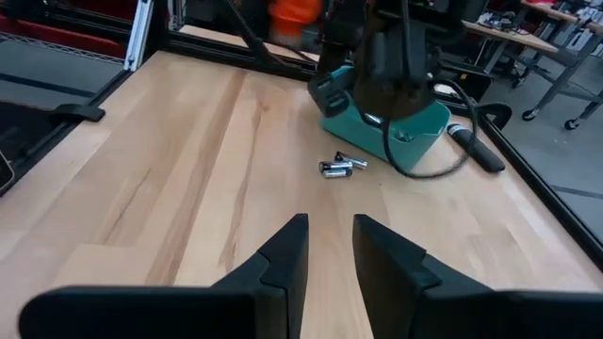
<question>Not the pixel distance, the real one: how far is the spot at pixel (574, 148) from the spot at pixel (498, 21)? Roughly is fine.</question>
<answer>1423 mm</answer>
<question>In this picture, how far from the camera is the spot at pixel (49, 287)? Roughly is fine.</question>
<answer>246 mm</answer>
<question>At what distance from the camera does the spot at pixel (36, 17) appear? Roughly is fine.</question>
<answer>591 mm</answer>
